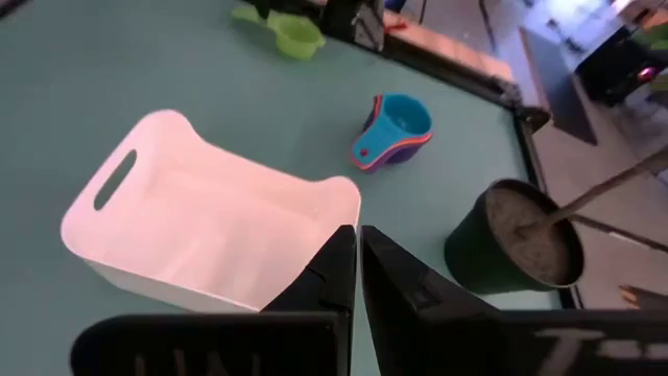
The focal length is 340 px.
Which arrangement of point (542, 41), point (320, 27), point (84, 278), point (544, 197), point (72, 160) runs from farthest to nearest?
point (542, 41), point (320, 27), point (544, 197), point (72, 160), point (84, 278)

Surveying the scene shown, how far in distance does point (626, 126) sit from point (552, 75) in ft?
2.287

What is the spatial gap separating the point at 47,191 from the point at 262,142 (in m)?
0.205

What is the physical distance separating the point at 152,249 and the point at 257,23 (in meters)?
0.377

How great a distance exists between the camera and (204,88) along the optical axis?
0.413 meters

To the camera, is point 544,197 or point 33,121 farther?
point 544,197

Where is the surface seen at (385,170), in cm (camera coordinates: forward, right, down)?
(44.3, 7.3, -2.1)

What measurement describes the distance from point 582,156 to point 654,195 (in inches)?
23.97

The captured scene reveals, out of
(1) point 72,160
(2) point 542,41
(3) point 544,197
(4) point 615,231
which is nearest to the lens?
(1) point 72,160

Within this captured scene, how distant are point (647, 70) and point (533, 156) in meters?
2.903

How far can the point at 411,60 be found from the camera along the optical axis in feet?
1.930

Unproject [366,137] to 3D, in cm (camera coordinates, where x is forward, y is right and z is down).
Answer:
(38.2, 4.2, -5.5)

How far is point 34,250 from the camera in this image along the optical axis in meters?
0.267

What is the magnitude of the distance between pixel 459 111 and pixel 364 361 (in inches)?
16.98

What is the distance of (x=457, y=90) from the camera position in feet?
1.977

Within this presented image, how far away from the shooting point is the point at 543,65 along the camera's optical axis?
281.2cm

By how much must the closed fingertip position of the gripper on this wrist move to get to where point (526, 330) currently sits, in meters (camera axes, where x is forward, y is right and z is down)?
(-0.074, 0.010, -0.004)

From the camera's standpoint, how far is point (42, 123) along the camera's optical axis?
32.2 centimetres

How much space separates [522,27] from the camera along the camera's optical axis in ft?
10.170

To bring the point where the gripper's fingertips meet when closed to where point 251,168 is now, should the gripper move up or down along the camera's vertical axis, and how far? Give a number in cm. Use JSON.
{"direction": "up", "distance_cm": 3.6}

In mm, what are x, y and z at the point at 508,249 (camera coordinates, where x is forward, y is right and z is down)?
(330, 175, 61)

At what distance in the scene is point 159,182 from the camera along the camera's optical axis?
326 millimetres

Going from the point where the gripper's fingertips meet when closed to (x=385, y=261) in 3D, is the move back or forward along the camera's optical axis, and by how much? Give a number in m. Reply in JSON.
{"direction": "back", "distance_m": 0.031}

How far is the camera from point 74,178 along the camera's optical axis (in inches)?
12.03

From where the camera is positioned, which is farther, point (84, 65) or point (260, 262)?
point (84, 65)

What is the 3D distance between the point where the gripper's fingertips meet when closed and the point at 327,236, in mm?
249

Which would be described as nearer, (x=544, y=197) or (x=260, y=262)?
(x=260, y=262)
